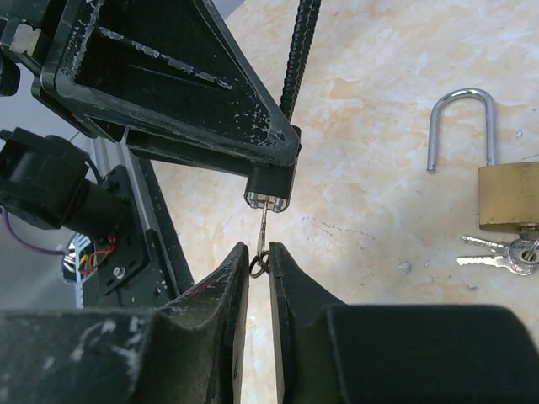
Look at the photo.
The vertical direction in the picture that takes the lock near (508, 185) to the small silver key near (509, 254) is down.
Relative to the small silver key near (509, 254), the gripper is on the left.
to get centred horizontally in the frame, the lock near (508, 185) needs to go left.
